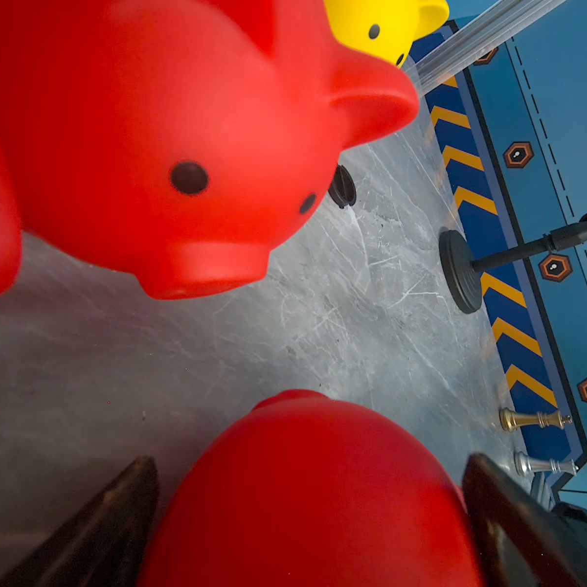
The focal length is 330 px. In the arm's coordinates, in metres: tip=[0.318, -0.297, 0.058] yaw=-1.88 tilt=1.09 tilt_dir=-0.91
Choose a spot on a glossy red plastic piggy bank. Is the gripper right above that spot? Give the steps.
Glossy red plastic piggy bank: at (317, 498)
Going straight down, the gripper lands at: (312, 474)
Offset right in the picture ≈ -0.016 m
Offset up in the picture ≈ -0.001 m
Picture right, in the arm's axes = (cos(yaw), sin(yaw)) = (cos(-1.88), sin(-1.88)) = (-0.304, -0.953)
Picture up, in the arm's axes = (-sin(yaw), cos(yaw)) = (0.953, -0.304)
Move = offset right × picture right + offset up × picture up = -0.016 × (-0.304, -0.953) + (-0.001) × (0.953, -0.304) = (0.004, 0.016) m
New position = tip + move = (0.318, -0.297) + (0.004, 0.016) = (0.322, -0.281) m
Distance to move = √(0.004² + 0.016²) = 0.016 m
Lined up (within 0.02 m)? 0.016 < 0.02, so yes
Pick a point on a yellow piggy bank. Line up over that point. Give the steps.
Yellow piggy bank: at (379, 27)
Going straight down, the gripper lands at: (312, 474)
Offset right in the picture ≈ 0.052 m
Offset up in the picture ≈ 0.227 m
Picture right, in the arm's axes = (cos(yaw), sin(yaw)) = (cos(-1.88), sin(-1.88)) = (-0.304, -0.953)
Picture up, in the arm's axes = (-sin(yaw), cos(yaw)) = (0.953, -0.304)
Move = offset right × picture right + offset up × picture up = 0.052 × (-0.304, -0.953) + 0.227 × (0.953, -0.304) = (0.201, -0.119) m
New position = tip + move = (0.318, -0.297) + (0.201, -0.119) = (0.519, -0.416) m
Distance to move = √(0.201² + (-0.119)²) = 0.234 m
Lined up already (within 0.02 m)? 0.234 ≥ 0.02, so no
